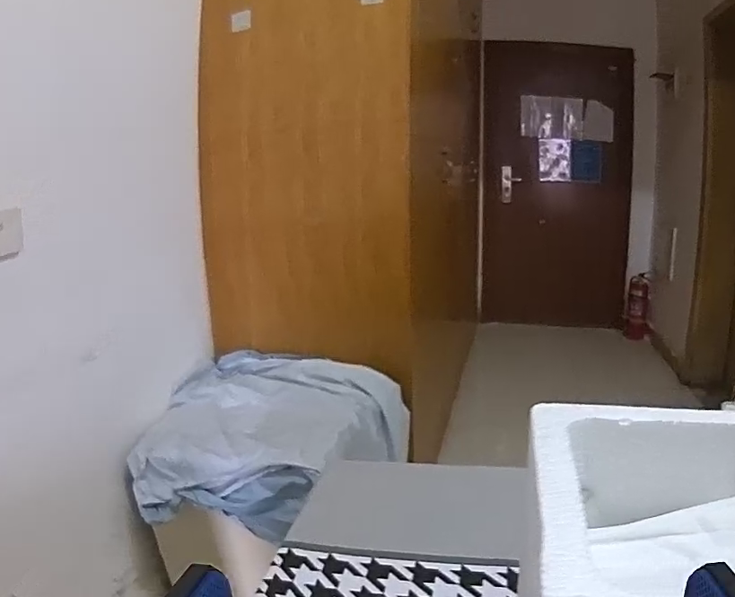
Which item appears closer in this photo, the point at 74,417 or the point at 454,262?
the point at 74,417

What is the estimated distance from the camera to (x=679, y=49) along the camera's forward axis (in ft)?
8.91

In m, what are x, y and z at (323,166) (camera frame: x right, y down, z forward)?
(-0.119, -0.342, 1.401)

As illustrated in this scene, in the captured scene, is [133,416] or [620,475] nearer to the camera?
[620,475]

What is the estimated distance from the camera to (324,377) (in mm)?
1401

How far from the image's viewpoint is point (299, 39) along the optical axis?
1.35 metres

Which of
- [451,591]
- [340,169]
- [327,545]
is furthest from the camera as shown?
[340,169]

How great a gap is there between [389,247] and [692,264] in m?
2.05

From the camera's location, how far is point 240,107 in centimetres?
142.2

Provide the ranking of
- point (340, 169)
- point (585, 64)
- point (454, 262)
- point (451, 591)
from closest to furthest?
point (451, 591) → point (340, 169) → point (454, 262) → point (585, 64)

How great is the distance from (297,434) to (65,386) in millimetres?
512

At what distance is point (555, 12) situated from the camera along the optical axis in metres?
3.37

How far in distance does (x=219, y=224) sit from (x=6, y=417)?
0.82 metres

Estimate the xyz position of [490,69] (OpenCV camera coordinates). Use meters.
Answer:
(0.783, -1.625, 3.566)

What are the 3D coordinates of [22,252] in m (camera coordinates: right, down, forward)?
(-0.648, -0.116, 0.893)

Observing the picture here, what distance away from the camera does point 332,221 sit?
1.43 meters

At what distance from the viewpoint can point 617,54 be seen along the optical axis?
130.02 inches

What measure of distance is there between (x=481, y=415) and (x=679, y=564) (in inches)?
89.14

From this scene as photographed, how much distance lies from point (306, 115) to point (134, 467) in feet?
3.09

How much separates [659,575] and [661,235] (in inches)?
139.37

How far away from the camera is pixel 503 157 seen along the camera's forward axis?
366.4cm

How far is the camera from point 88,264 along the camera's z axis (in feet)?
3.53
